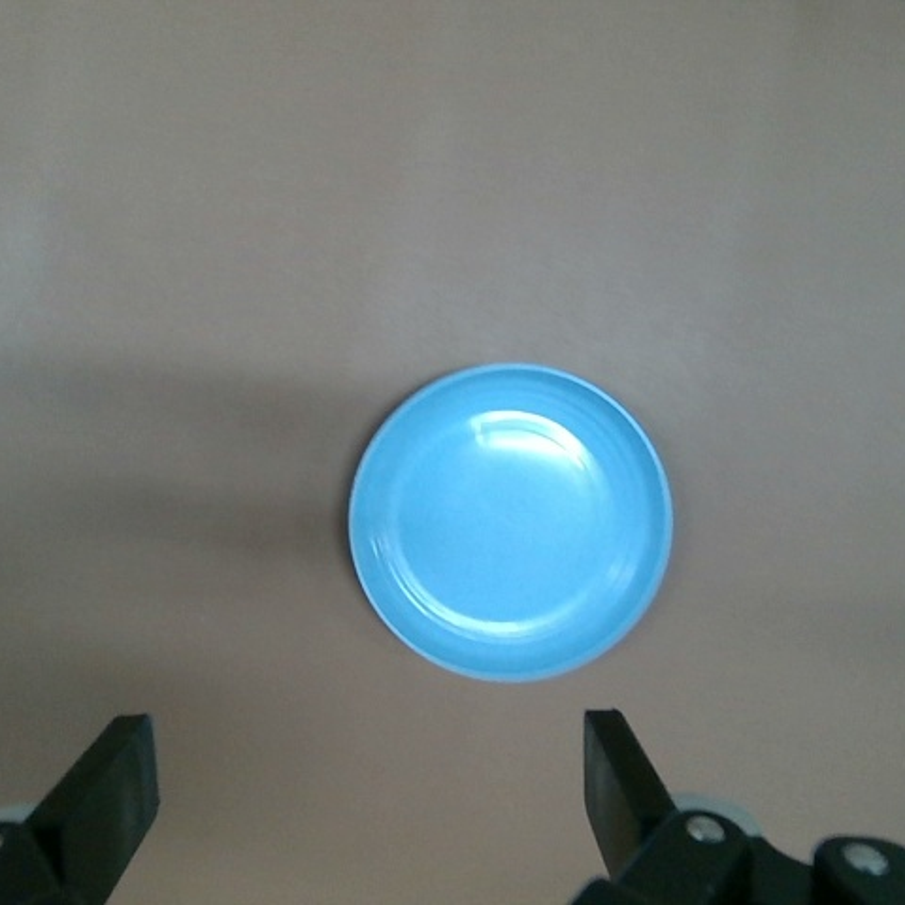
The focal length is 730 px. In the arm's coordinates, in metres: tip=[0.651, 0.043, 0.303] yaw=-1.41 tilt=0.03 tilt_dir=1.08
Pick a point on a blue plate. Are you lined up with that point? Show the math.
Blue plate: pixel (510, 510)
Going straight down, the gripper lands at: (407, 502)
Offset right in the image ≈ 0.065 m
Offset up in the image ≈ -0.006 m
Image right, in the arm's axes = (cos(yaw), sin(yaw)) = (cos(-1.41), sin(-1.41)) = (0.160, -0.987)
Image up, in the arm's axes = (-sin(yaw), cos(yaw)) = (0.987, 0.160)
Move = offset right × image right + offset up × image up = 0.065 × (0.160, -0.987) + (-0.006) × (0.987, 0.160) = (0.004, -0.065) m
Target = tip + move = (0.651, 0.043) + (0.004, -0.065) = (0.655, -0.022) m
Length of the move = √(0.004² + (-0.065)²) = 0.065 m
Lined up (within 0.02 m)? 0.065 ≥ 0.02, so no
